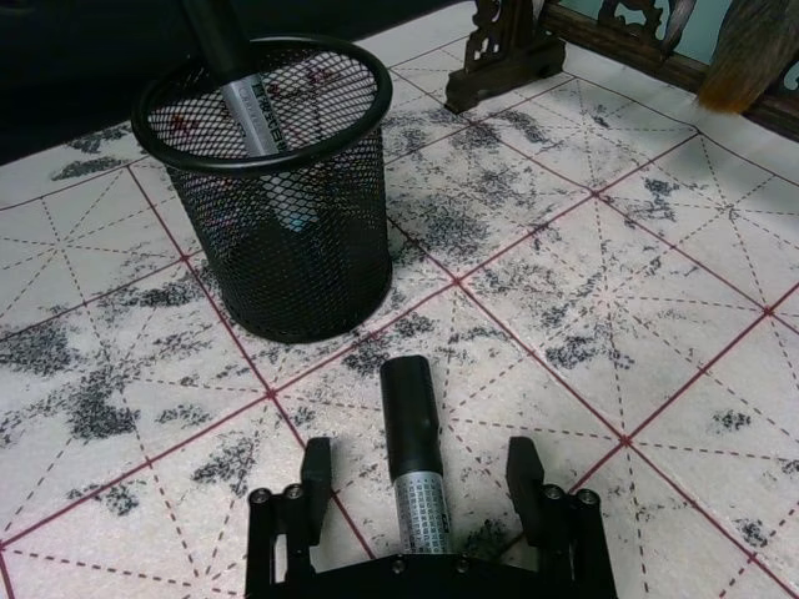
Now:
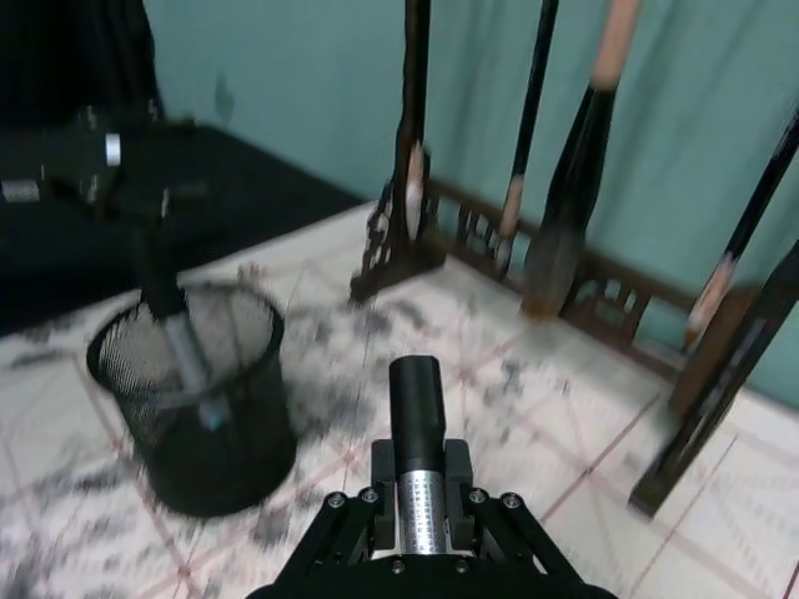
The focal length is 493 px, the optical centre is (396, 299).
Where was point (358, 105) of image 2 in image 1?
out of view
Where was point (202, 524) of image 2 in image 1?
[287, 346]
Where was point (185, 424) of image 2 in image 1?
[265, 209]
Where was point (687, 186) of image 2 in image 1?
out of view
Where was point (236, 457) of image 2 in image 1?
[328, 263]
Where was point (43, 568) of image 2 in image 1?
[115, 382]
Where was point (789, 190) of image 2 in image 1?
out of view
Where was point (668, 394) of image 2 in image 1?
out of view
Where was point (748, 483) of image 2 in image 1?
out of view
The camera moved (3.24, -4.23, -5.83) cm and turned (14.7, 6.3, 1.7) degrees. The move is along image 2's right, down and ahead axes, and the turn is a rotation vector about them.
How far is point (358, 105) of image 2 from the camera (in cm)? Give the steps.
Match in image 1: out of view, so can't triangulate
Depth ≈ 54.3 cm
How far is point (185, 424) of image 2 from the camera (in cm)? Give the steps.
Match in image 1: (265, 209)
Lens distortion: small
With the camera's turn undone = (265, 209) rotated by (-14.7, -6.3, -1.7) degrees = (206, 341)
Shift in y = 341 - 424 = -83 px
Pixels from centre = 341 - 299 = 42 px
Depth = (focal length × move down - pixels from centre × move ahead) / shift = (493 × (-4.23) - 42 × (-5.83)) / (-83) = (-2085.39 - (-244.86)) / (-83) = -1840.53 / (-83) = 22.2 cm
